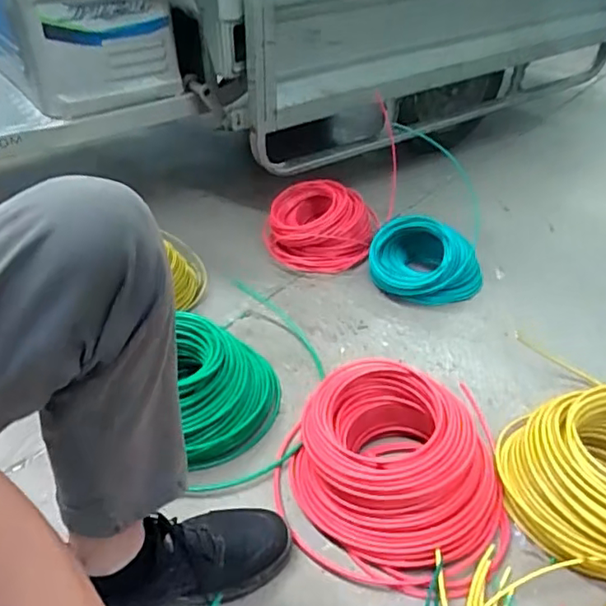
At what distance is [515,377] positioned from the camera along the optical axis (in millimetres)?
975

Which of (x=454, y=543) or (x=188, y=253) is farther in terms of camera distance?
(x=188, y=253)

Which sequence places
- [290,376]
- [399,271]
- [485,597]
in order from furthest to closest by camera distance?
1. [399,271]
2. [290,376]
3. [485,597]

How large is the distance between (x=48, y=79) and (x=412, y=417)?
93.1 cm

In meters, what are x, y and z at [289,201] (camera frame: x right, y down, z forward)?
(-0.029, -0.218, 1.236)

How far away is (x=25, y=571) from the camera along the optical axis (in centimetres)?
32.7

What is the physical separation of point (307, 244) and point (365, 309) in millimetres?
198

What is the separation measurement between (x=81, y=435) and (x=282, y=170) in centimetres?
96.9

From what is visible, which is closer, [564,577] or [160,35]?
[564,577]

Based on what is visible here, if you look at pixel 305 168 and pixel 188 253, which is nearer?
pixel 188 253

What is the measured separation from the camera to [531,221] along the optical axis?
4.680 feet

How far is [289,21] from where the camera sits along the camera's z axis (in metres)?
1.170

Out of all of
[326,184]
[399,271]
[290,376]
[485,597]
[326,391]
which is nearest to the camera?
[485,597]

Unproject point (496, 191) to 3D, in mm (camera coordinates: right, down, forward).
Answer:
(499, -288, 1486)

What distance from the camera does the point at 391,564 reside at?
2.296 ft

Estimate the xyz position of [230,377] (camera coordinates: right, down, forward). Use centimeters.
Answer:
(-10.5, 10.9, 84.2)

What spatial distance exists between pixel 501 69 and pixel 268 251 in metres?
1.018

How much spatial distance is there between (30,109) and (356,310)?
0.784 meters

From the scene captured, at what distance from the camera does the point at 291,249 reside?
1184 mm

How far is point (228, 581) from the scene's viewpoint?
0.655 metres

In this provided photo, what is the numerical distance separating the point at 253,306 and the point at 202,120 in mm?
486

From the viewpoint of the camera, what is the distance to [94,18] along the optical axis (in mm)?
1022

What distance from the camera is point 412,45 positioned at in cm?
143.9
